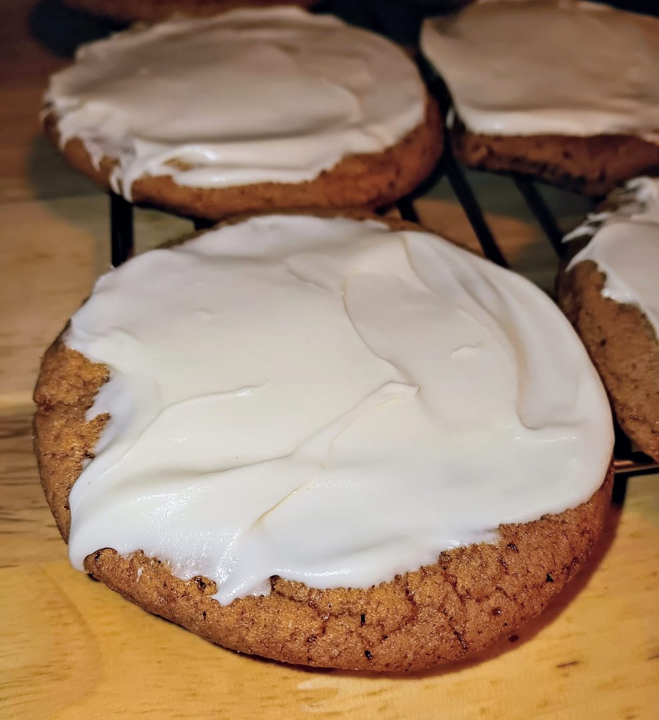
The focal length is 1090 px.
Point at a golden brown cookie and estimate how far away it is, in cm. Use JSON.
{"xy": [324, 615], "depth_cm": 15.0}
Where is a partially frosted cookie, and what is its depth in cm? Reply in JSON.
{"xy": [325, 440], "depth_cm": 15.5}
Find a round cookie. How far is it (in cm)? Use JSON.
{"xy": [354, 611], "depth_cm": 15.0}
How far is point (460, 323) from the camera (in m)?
0.172
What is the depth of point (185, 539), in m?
0.150
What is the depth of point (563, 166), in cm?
21.6
